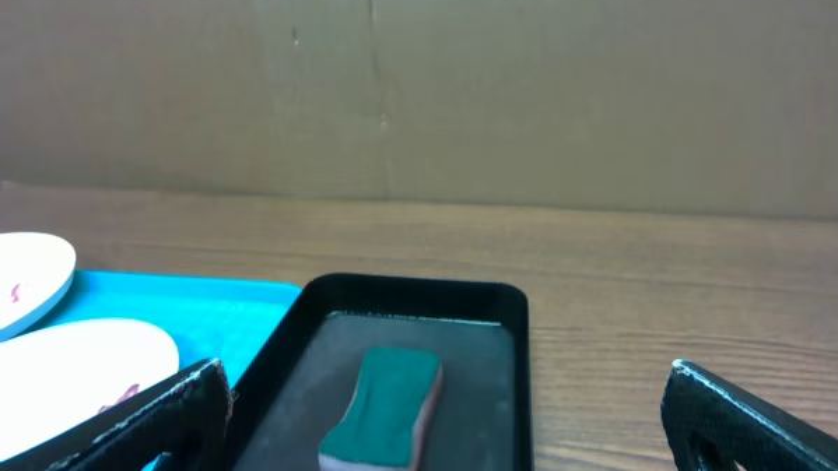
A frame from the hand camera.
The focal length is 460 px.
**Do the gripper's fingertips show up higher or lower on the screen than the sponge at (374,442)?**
Higher

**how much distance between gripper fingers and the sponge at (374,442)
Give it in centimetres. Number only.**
19.2

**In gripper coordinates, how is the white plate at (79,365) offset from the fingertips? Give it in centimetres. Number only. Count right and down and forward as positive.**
[-28.4, 17.8, 19.5]

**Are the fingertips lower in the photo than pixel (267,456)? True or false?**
False

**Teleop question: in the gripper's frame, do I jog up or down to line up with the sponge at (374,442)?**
down

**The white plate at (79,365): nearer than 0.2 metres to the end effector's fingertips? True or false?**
False

